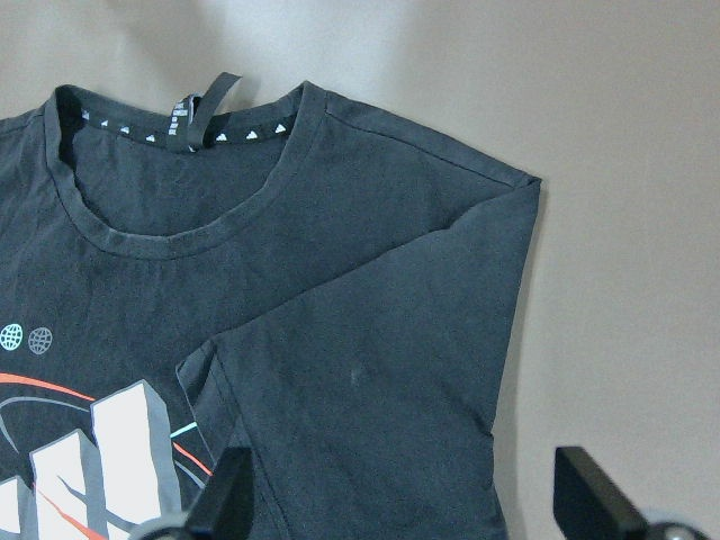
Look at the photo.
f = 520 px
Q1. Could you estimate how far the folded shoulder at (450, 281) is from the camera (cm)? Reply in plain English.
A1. From the viewpoint of this photo, the folded shoulder at (450, 281) is 28.7 centimetres away.

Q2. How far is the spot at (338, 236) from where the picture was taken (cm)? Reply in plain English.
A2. The spot at (338, 236) lies at roughly 31.4 centimetres from the camera.

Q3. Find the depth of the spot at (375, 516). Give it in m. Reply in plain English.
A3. The distance from the camera to the spot at (375, 516) is 0.267 metres.

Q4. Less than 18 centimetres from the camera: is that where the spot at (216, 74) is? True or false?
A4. false

